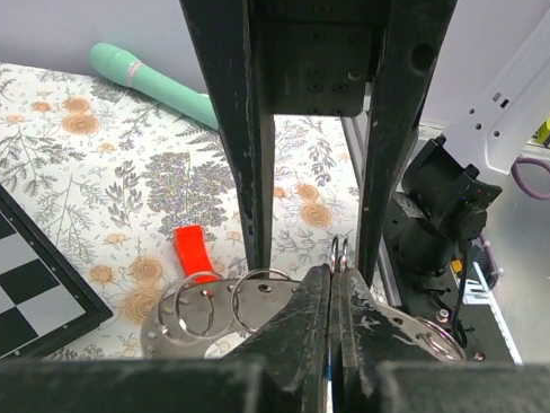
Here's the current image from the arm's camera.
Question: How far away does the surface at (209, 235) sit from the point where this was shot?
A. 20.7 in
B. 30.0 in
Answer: A

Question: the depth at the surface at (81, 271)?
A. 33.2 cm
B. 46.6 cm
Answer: B

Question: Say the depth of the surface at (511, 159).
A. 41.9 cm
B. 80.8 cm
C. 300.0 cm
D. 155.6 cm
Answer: A

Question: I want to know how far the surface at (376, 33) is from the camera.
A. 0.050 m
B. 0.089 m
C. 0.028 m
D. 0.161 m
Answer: D

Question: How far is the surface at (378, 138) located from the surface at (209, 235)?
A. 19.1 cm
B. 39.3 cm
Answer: B

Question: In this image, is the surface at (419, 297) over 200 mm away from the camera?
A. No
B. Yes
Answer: B

